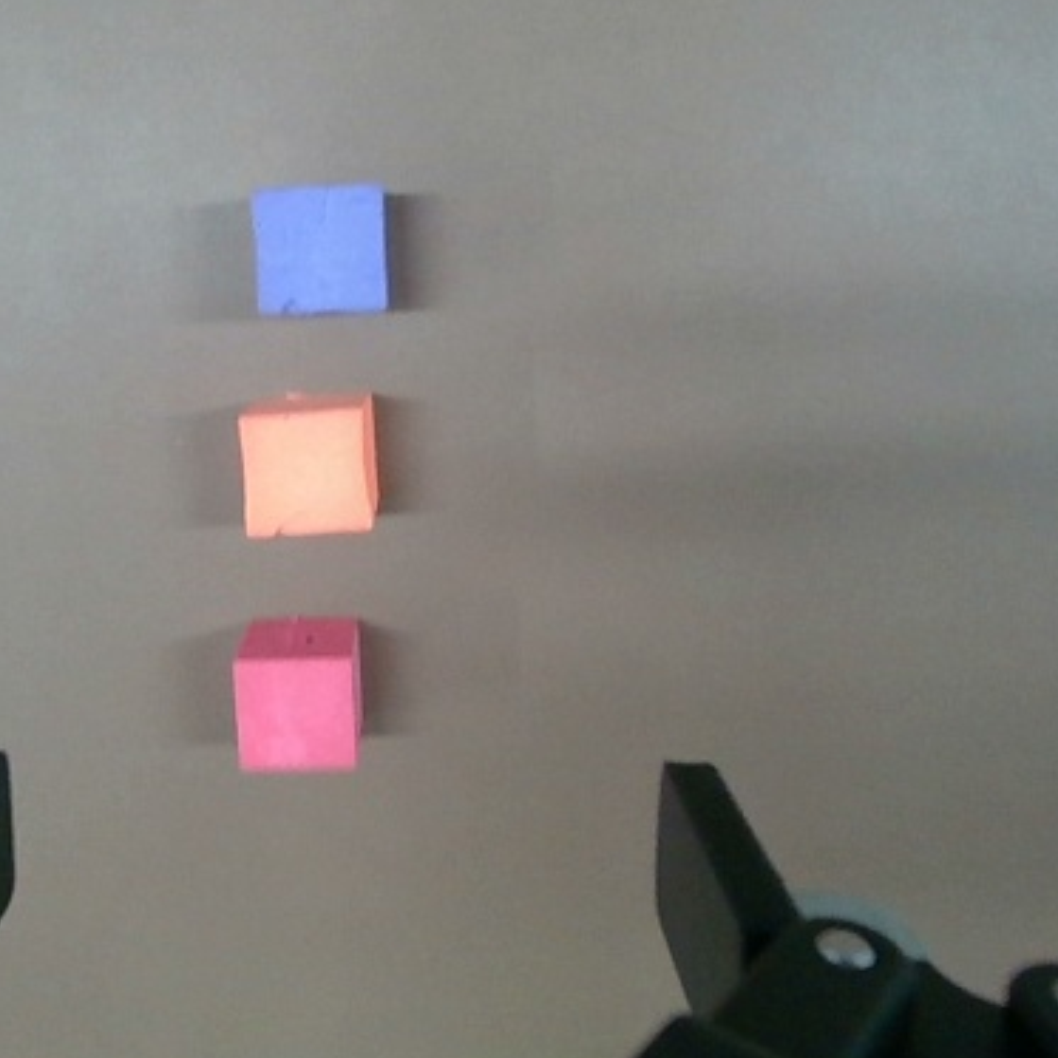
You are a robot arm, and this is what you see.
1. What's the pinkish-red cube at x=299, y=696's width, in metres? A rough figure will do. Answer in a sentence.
The true width of the pinkish-red cube at x=299, y=696 is 0.06 m.
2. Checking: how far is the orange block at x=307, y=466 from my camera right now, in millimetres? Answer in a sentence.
The depth of the orange block at x=307, y=466 is 530 mm.
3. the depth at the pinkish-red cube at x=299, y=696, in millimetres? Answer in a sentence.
The pinkish-red cube at x=299, y=696 is at a depth of 548 mm.
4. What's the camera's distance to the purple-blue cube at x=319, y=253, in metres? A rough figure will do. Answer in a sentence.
Seen from the camera, the purple-blue cube at x=319, y=253 lies at a depth of 0.52 m.
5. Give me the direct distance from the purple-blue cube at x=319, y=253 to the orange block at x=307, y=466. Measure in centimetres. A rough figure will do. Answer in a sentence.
From the purple-blue cube at x=319, y=253 to the orange block at x=307, y=466 it is 10 cm.
